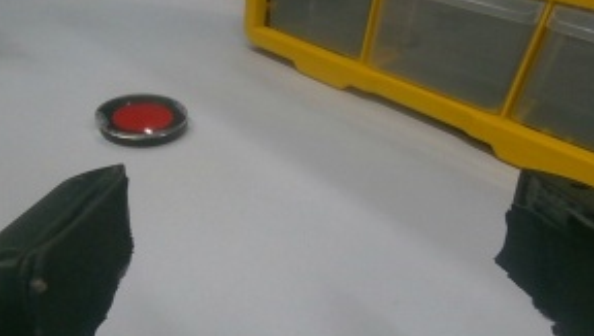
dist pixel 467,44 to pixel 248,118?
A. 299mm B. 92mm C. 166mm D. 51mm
C
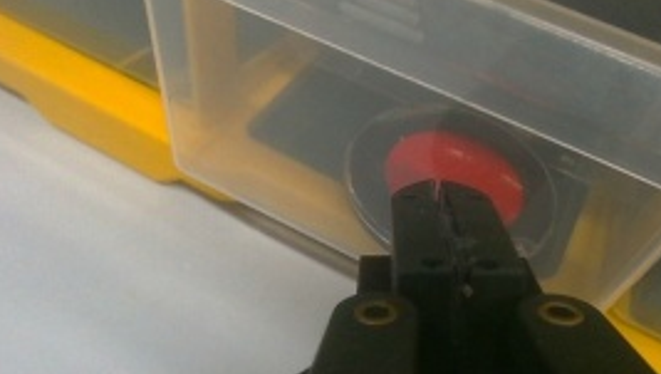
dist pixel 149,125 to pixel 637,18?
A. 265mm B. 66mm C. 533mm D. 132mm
D
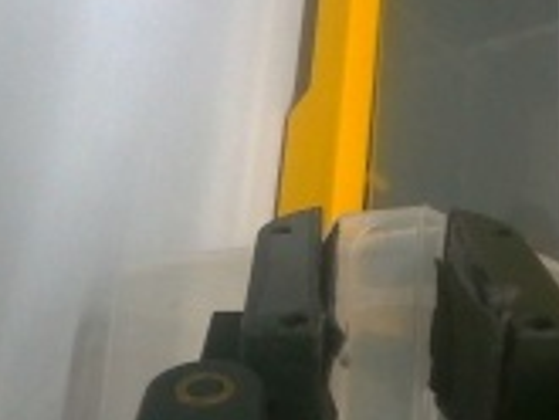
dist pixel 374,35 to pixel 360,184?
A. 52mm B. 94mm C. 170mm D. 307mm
A
